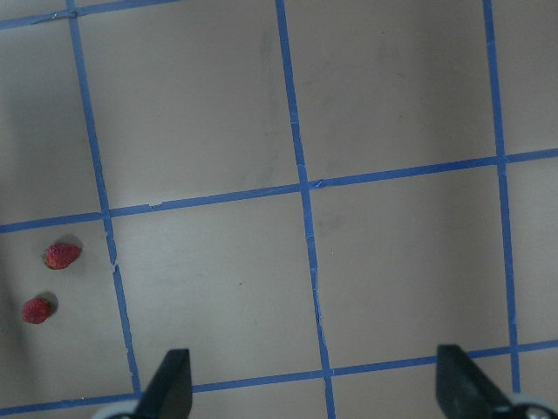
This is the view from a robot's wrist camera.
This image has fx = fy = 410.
From the end effector fingertips to the strawberry at (58, 255) it is 413 millimetres.
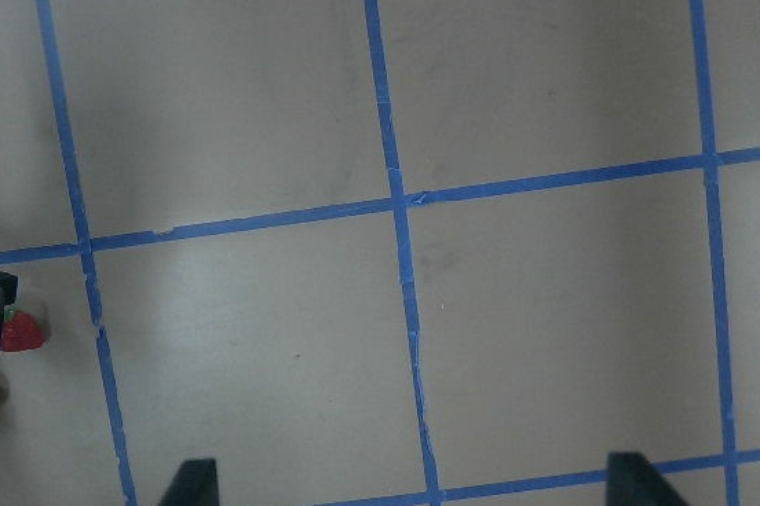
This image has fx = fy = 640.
From the end effector fingertips to the strawberry at (22, 334) it is 417 millimetres.
